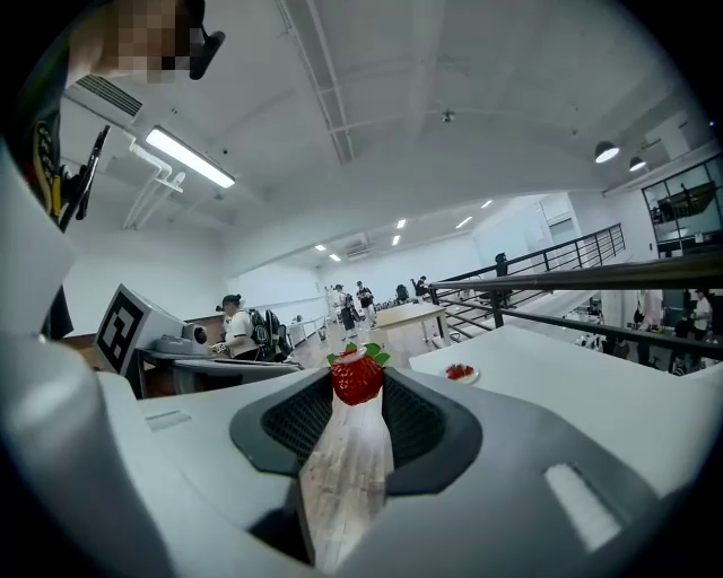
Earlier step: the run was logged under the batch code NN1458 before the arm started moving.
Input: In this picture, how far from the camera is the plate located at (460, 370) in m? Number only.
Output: 0.55
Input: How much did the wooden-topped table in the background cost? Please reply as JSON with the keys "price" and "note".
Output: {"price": null, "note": "The photo can't show what the table cost."}
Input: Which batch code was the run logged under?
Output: The run was logged under batch code NN1458.
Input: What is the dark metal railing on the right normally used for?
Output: Keeping people from falling
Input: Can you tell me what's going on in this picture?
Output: A wide-angle view from a gripper shows a red strawberry with green leaves at its jaws, in a bright white room with tables, railings and several people in the background.
